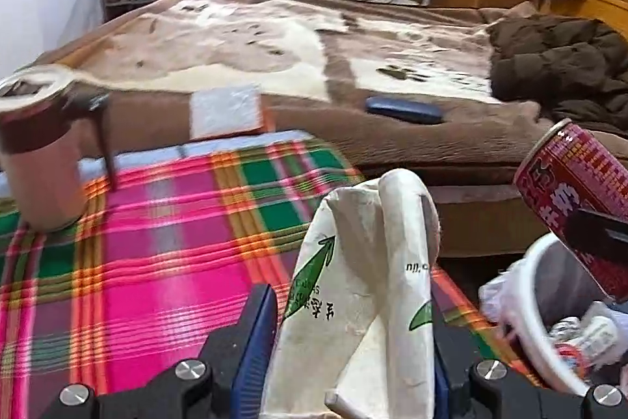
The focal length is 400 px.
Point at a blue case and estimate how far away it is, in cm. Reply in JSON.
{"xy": [404, 109], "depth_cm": 73.0}
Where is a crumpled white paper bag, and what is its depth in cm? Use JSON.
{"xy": [370, 308], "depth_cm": 10.0}
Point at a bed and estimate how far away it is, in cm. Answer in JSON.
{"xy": [344, 67], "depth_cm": 93.7}
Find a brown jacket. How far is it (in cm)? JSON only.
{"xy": [585, 67], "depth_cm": 80.4}
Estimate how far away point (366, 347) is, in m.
0.09
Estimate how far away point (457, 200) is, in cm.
65.3
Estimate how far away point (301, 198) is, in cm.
38.4
